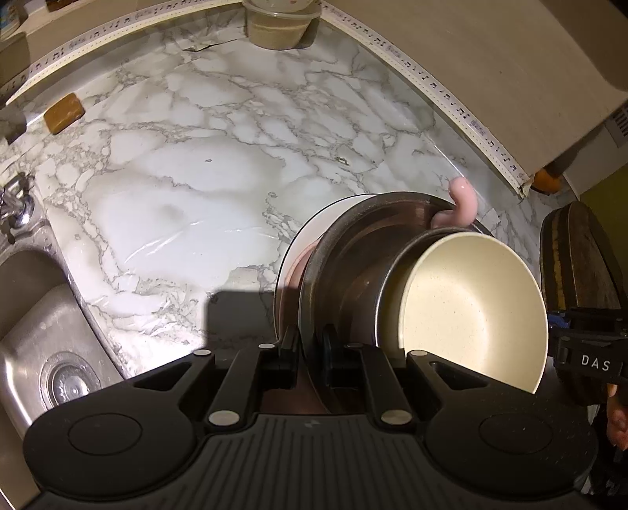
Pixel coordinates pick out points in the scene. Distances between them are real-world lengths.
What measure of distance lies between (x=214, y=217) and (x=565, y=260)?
44.5 cm

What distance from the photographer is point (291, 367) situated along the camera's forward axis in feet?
0.320

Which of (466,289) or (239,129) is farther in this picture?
(239,129)

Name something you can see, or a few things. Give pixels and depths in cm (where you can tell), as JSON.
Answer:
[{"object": "steel bowl", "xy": [353, 251], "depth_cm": 16.6}, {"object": "brown block", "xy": [65, 112]}, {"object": "steel sink", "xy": [39, 334]}, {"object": "dark wooden board", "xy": [577, 251]}, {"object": "white plate", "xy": [292, 251]}]

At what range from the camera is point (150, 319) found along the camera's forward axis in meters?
0.201

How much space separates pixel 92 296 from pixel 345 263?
0.200 meters

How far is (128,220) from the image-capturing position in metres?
0.218

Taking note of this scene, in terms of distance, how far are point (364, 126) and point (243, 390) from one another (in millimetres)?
334

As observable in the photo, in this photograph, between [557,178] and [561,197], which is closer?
[557,178]

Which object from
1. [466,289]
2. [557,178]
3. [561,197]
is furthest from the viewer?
[561,197]

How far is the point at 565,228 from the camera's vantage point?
1.056 ft

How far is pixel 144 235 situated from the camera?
219mm

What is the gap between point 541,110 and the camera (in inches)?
8.71

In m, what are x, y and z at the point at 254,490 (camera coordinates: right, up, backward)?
(-0.010, -0.039, -0.039)

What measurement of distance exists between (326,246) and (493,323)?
121mm

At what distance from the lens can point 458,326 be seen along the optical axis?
0.545 feet

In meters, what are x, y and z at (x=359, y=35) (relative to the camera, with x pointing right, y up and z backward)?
(0.067, 0.319, -0.321)

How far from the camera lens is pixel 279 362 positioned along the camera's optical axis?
9.9cm
